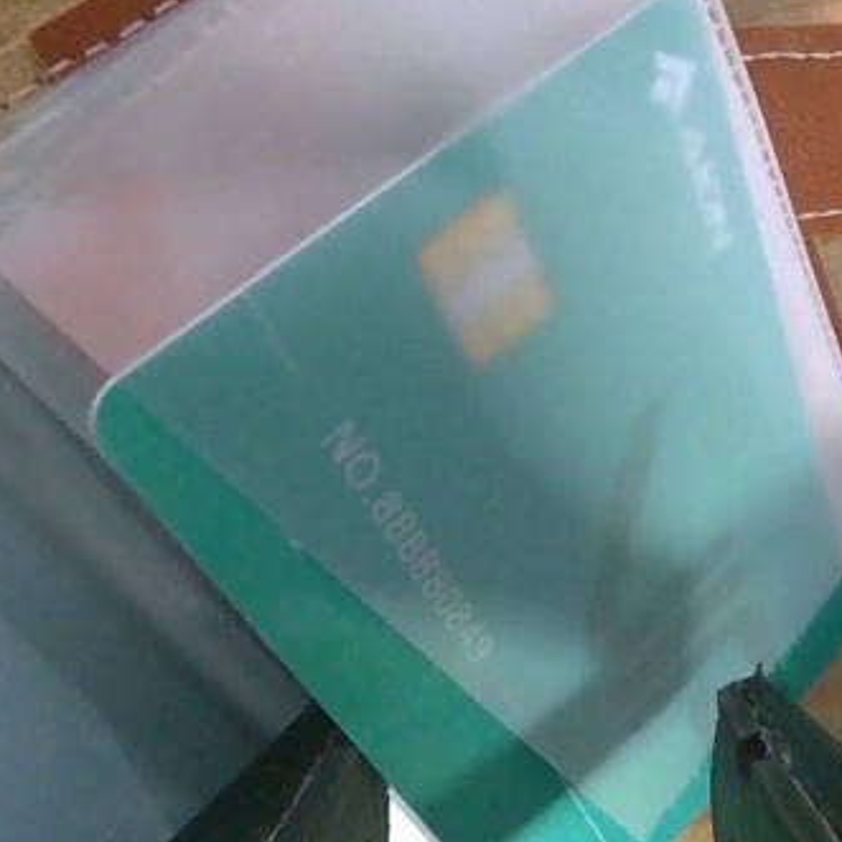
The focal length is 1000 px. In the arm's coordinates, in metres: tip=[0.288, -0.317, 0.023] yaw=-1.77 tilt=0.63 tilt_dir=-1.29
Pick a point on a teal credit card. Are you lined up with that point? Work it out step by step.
Teal credit card: pixel (484, 451)
Going straight down, the gripper lands at: (548, 745)
Offset right in the image ≈ -0.008 m
Offset up in the image ≈ 0.031 m
Image right, in the arm's axes = (cos(yaw), sin(yaw)) = (cos(-1.77), sin(-1.77)) = (-0.198, -0.980)
Image up, in the arm's axes = (-sin(yaw), cos(yaw)) = (0.980, -0.198)
Move = offset right × image right + offset up × image up = -0.008 × (-0.198, -0.980) + 0.031 × (0.980, -0.198) = (0.032, 0.002) m
New position = tip + move = (0.288, -0.317) + (0.032, 0.002) = (0.320, -0.315) m
Distance to move = √(0.032² + 0.002²) = 0.032 m
Lined up (within 0.02 m)? 0.032 ≥ 0.02, so no
